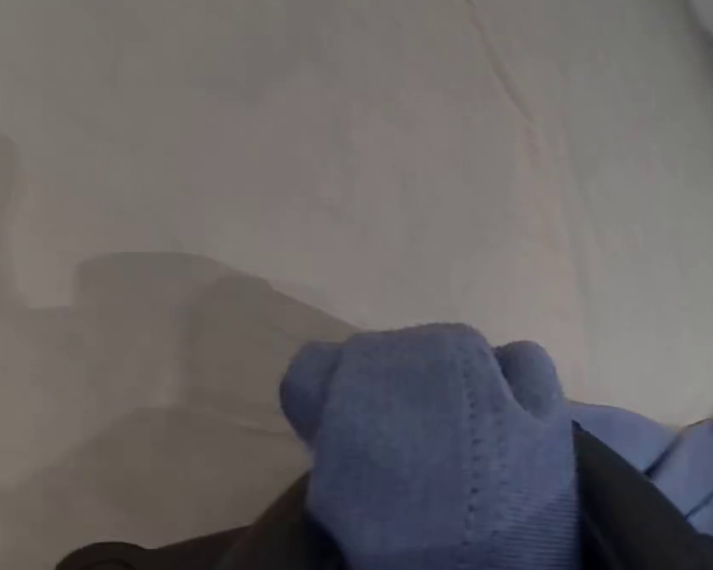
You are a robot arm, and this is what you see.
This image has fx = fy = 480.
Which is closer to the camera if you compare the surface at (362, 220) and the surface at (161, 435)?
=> the surface at (161, 435)
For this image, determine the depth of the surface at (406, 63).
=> 8.8in
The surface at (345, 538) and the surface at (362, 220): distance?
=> 5.5in
